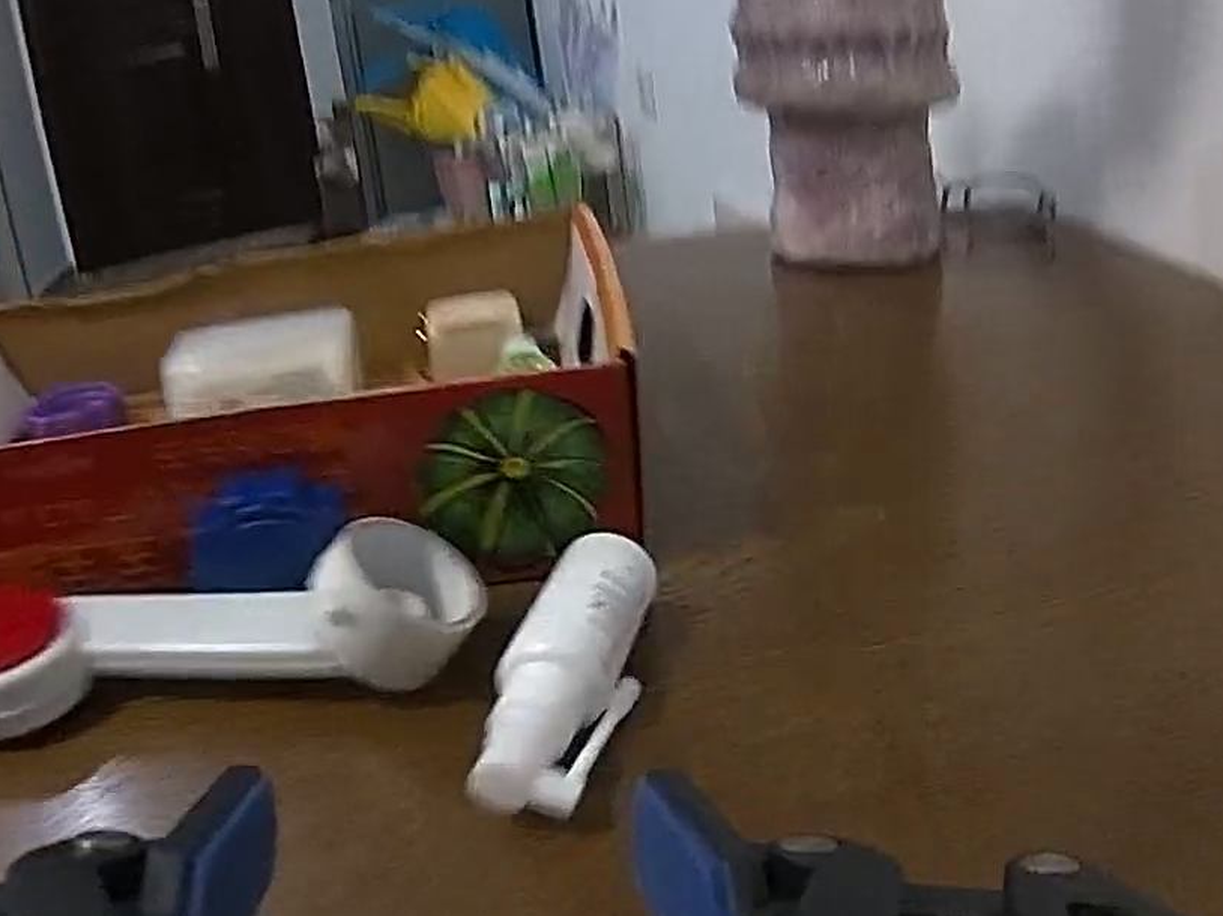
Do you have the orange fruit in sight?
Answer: nope
Jaw opening for the white spray bottle in inches?
Answer: approx. 1.4 inches
